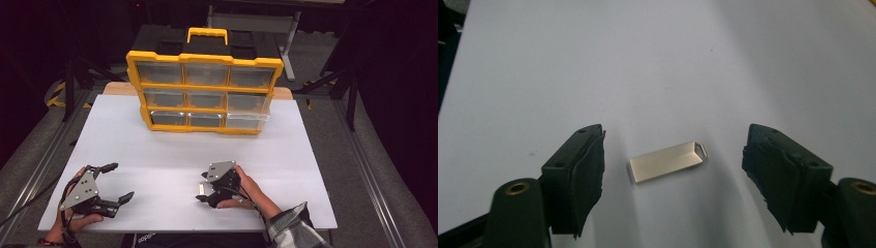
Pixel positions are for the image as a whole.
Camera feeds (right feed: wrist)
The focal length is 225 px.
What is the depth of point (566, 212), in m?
0.062
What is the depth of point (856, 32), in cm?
17.7
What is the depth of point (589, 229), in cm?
10.1
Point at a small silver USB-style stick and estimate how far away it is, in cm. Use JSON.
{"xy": [668, 161], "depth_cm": 11.7}
